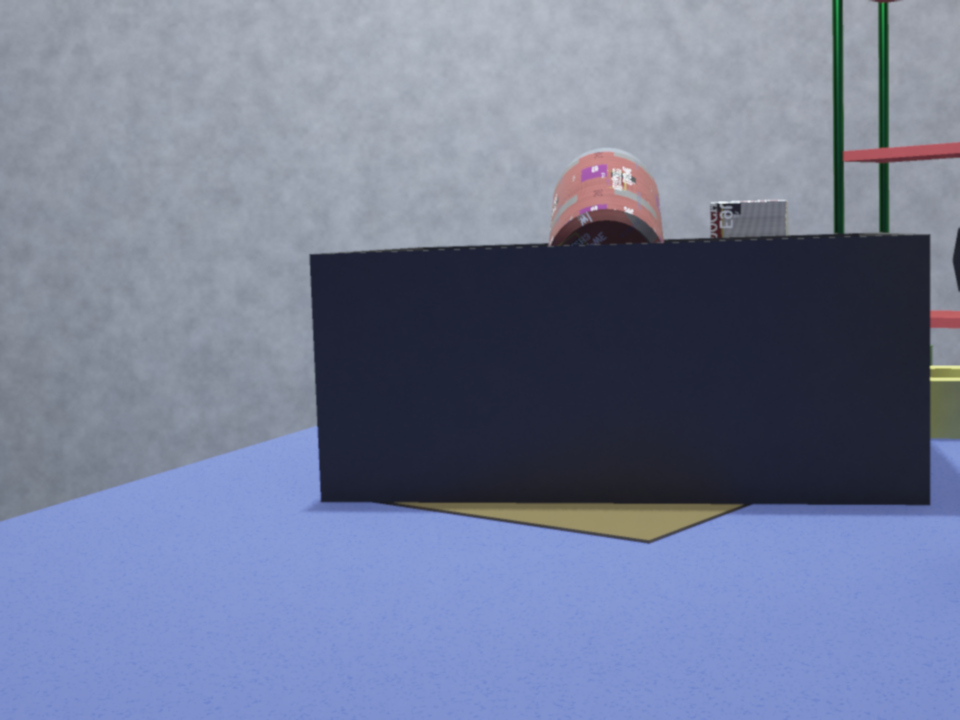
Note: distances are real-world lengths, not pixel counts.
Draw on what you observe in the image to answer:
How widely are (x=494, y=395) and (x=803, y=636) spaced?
0.330 metres

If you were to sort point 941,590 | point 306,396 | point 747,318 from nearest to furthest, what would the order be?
1. point 941,590
2. point 747,318
3. point 306,396

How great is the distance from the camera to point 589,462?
2.774ft

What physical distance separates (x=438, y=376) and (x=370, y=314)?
0.203ft

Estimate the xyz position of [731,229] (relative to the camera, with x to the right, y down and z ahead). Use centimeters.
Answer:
(23.0, -12.0, 117.7)

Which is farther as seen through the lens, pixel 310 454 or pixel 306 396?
pixel 306 396

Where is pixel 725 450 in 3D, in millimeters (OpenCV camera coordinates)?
(158, 58, 828)

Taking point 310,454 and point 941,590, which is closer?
point 941,590

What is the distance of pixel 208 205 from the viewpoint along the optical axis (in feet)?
11.589

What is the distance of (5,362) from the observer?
3.573 metres

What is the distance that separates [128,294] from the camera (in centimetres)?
355.5

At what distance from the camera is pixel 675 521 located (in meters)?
0.788

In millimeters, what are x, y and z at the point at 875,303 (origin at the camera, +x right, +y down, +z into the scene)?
(247, -35, 802)

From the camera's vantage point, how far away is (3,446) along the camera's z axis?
11.796 ft

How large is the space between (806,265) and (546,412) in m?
0.191

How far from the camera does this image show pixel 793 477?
2.698 ft

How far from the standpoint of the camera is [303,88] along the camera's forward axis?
137.89 inches

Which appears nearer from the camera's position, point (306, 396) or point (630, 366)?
point (630, 366)

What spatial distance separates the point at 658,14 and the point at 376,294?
9.277 feet

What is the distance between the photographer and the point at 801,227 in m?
3.541

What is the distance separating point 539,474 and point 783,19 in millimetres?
2926

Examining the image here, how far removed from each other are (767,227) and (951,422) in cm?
24.2

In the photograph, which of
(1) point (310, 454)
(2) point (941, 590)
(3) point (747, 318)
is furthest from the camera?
(1) point (310, 454)
